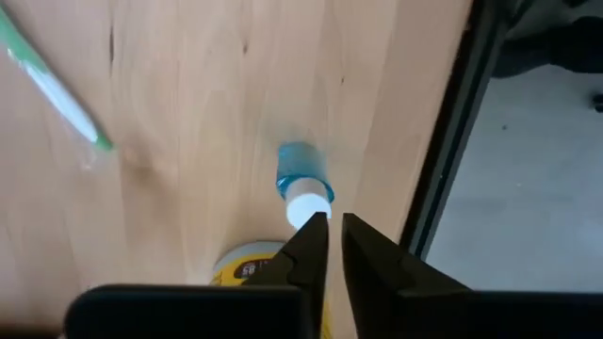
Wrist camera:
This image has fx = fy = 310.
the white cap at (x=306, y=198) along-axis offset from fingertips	40 mm.
